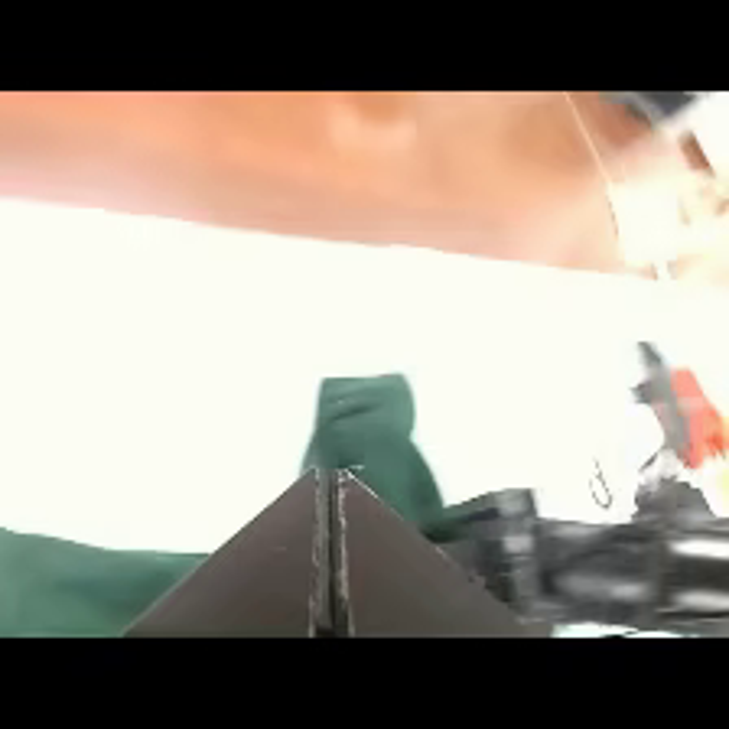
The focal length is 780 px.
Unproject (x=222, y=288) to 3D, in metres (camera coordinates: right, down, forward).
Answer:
(-0.112, -0.086, 0.751)

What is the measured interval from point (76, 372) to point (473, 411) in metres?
0.525

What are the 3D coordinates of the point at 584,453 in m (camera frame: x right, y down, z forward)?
(0.352, 0.111, 1.126)

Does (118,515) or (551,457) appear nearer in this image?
(118,515)

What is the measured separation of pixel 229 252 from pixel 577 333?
728 mm

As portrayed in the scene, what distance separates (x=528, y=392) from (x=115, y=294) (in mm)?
636

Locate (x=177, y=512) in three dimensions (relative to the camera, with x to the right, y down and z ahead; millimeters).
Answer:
(-126, 105, 606)

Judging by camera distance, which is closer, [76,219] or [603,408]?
[76,219]

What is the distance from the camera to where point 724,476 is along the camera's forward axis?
142.9 cm

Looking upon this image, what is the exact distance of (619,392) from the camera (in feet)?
4.330

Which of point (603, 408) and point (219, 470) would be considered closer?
point (219, 470)

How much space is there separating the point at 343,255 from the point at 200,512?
40.7cm

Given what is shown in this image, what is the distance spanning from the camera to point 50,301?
606 millimetres

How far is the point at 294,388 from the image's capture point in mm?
760

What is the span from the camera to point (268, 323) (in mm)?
775

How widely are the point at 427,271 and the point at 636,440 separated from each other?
0.497 metres

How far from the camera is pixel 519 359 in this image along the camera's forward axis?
1.115 meters

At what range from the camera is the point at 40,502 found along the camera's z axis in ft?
1.749

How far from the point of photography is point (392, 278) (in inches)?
38.33

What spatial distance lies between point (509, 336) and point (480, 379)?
0.140 m

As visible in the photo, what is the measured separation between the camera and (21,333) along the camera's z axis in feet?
1.891
